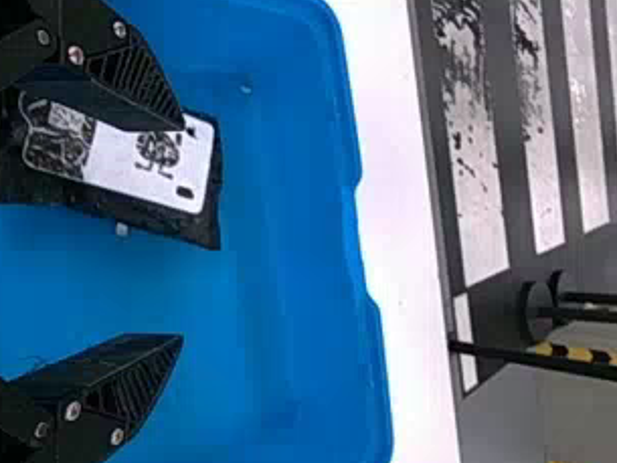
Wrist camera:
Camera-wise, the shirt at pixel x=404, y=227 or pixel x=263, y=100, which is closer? The camera can't see the shirt from here.
